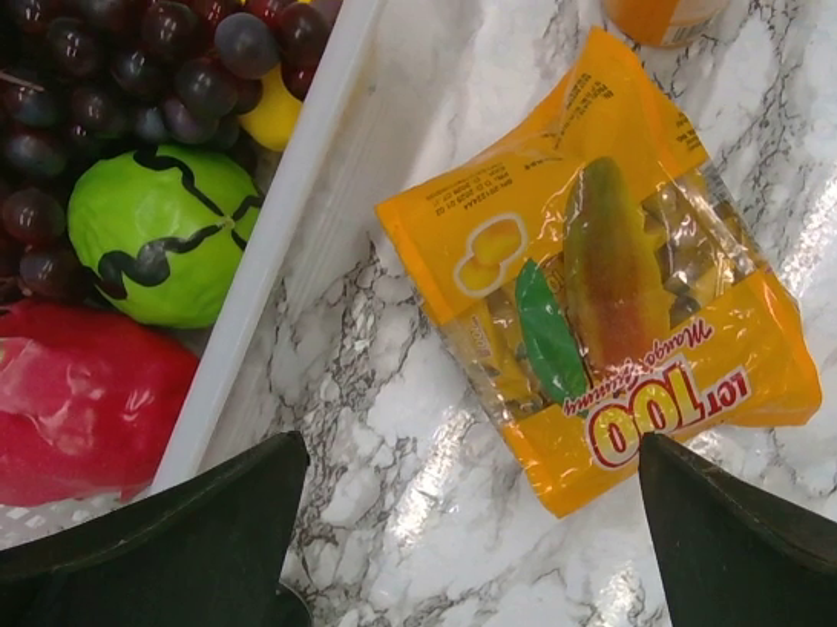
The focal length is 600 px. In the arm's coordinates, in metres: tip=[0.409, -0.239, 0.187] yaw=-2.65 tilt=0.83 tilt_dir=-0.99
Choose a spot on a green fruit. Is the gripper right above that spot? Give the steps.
Green fruit: at (161, 218)
Going straight down, the gripper lands at: (501, 404)
Gap right in the image ≈ -0.129 m
Gap up in the image ≈ 0.074 m
Image right, in the arm's axes = (cos(yaw), sin(yaw)) = (cos(-2.65), sin(-2.65)) = (-0.882, -0.472)
Image up, in the arm's axes = (-sin(yaw), cos(yaw)) = (0.472, -0.882)
Move = gap right × image right + gap up × image up = -0.129 × (-0.882, -0.472) + 0.074 × (0.472, -0.882) = (0.149, -0.004) m
New position = tip + move = (0.409, -0.239) + (0.149, -0.004) = (0.558, -0.243) m
Length of the move = √(0.149² + (-0.004)²) = 0.149 m
Lined up (within 0.02 m)? 0.149 ≥ 0.02, so no
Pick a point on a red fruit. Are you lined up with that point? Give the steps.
Red fruit: at (94, 385)
Going straight down, the gripper lands at: (501, 404)
Gap right in the image ≈ -0.163 m
Gap up in the image ≈ 0.009 m
Image right, in the arm's axes = (cos(yaw), sin(yaw)) = (cos(-2.65), sin(-2.65)) = (-0.882, -0.472)
Image up, in the arm's axes = (-sin(yaw), cos(yaw)) = (0.472, -0.882)
Move = gap right × image right + gap up × image up = -0.163 × (-0.882, -0.472) + 0.009 × (0.472, -0.882) = (0.148, 0.069) m
New position = tip + move = (0.409, -0.239) + (0.148, 0.069) = (0.557, -0.170) m
Length of the move = √(0.148² + 0.069²) = 0.163 m
Lined up (within 0.02 m)? 0.163 ≥ 0.02, so no
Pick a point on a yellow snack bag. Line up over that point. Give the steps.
Yellow snack bag: at (607, 302)
Going straight down, the gripper lands at: (501, 404)
Gap right in the image ≈ 0.042 m
Gap up in the image ≈ 0.041 m
Image right, in the arm's axes = (cos(yaw), sin(yaw)) = (cos(-2.65), sin(-2.65)) = (-0.882, -0.472)
Image up, in the arm's axes = (-sin(yaw), cos(yaw)) = (0.472, -0.882)
Move = gap right × image right + gap up × image up = 0.042 × (-0.882, -0.472) + 0.041 × (0.472, -0.882) = (-0.018, -0.056) m
New position = tip + move = (0.409, -0.239) + (-0.018, -0.056) = (0.391, -0.295) m
Length of the move = √((-0.018)² + (-0.056)²) = 0.059 m
Lined up before the move (within 0.02 m)? 0.059 ≥ 0.02, so no
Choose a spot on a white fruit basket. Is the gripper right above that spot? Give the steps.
White fruit basket: at (348, 48)
Going straight down, the gripper lands at: (501, 404)
Gap right in the image ≈ -0.047 m
Gap up in the image ≈ 0.124 m
Image right, in the arm's axes = (cos(yaw), sin(yaw)) = (cos(-2.65), sin(-2.65)) = (-0.882, -0.472)
Image up, in the arm's axes = (-sin(yaw), cos(yaw)) = (0.472, -0.882)
Move = gap right × image right + gap up × image up = -0.047 × (-0.882, -0.472) + 0.124 × (0.472, -0.882) = (0.100, -0.087) m
New position = tip + move = (0.409, -0.239) + (0.100, -0.087) = (0.509, -0.326) m
Length of the move = √(0.100² + (-0.087)²) = 0.133 m
Lined up (within 0.02 m)? 0.133 ≥ 0.02, so no
